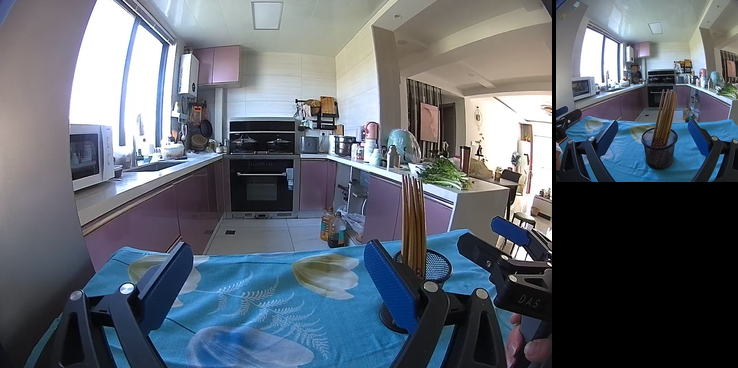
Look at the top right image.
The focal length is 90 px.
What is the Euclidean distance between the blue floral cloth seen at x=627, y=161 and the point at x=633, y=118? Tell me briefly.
Roughly 1.6 m.
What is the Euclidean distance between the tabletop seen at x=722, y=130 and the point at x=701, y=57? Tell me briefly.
Roughly 1.9 m.
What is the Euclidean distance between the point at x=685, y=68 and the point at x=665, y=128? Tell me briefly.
Roughly 2.9 m.
